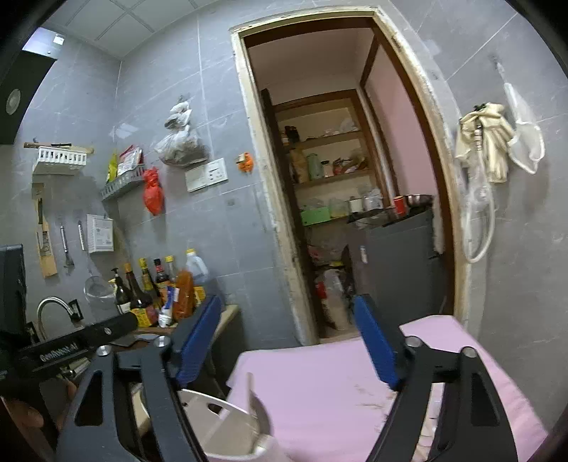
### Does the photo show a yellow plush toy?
No.

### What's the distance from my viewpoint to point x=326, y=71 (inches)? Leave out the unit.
64

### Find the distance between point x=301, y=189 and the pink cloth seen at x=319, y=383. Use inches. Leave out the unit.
74

